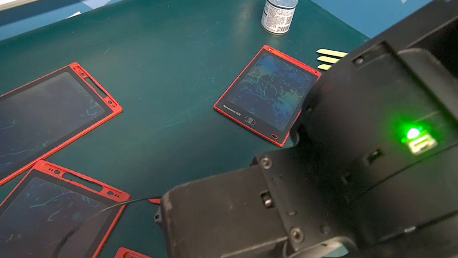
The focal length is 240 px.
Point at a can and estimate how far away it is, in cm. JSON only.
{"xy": [281, 0], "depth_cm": 52.8}
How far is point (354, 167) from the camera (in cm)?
10.4
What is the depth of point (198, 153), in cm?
37.6
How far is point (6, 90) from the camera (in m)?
0.383
